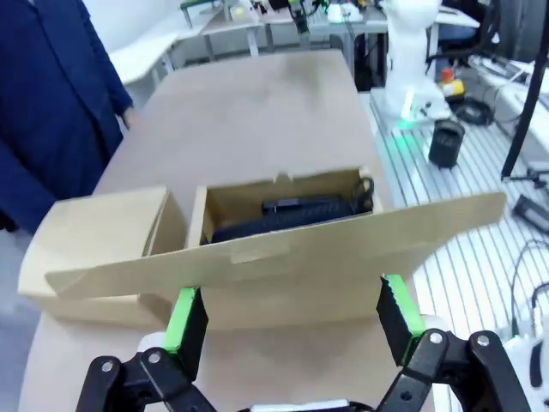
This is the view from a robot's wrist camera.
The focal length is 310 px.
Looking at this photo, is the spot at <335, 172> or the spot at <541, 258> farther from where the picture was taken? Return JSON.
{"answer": "spot at <541, 258>"}
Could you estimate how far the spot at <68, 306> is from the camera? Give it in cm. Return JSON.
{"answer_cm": 34.8}
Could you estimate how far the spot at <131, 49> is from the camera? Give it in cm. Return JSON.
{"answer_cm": 150.3}
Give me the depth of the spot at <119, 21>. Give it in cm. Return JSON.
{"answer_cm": 234.2}
